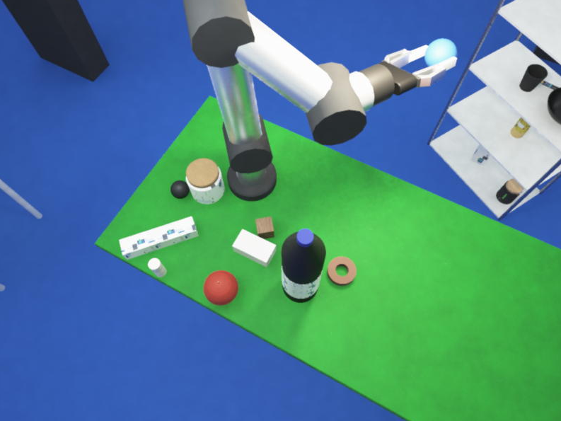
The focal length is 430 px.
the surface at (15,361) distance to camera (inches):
74.2
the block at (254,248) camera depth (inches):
41.9
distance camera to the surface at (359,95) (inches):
30.8
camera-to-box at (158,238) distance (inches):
42.5
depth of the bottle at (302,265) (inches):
32.4
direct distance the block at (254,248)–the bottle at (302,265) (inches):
10.4
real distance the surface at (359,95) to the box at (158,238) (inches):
23.7
